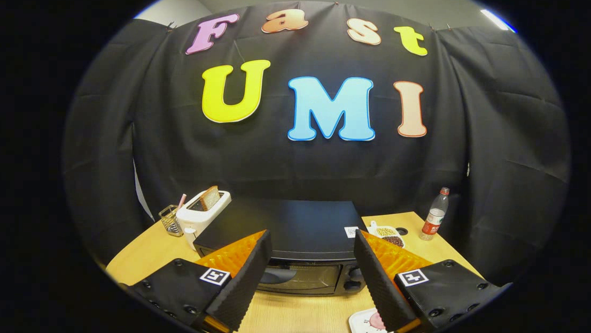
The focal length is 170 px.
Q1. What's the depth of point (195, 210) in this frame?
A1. 0.434m

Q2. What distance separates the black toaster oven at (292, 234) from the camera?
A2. 0.296m

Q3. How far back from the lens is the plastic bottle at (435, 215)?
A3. 0.397m

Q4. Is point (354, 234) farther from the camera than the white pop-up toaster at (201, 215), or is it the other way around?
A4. the white pop-up toaster at (201, 215)

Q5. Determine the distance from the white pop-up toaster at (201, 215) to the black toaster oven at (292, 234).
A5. 0.264m

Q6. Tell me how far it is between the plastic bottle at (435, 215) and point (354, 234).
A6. 0.362m

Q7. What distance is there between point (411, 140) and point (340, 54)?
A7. 0.545m

